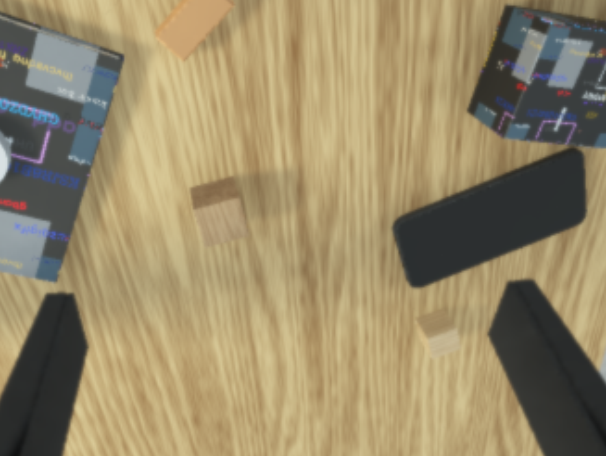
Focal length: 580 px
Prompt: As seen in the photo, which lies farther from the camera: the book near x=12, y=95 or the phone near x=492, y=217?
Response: the phone

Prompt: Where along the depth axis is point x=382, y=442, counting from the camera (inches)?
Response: 24.1 in

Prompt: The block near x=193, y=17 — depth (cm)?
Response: 32.4 cm

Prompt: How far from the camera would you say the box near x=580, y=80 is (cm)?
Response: 37.3 cm

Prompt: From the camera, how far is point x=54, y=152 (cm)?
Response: 35.0 cm

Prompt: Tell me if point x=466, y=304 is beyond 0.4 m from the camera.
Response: yes

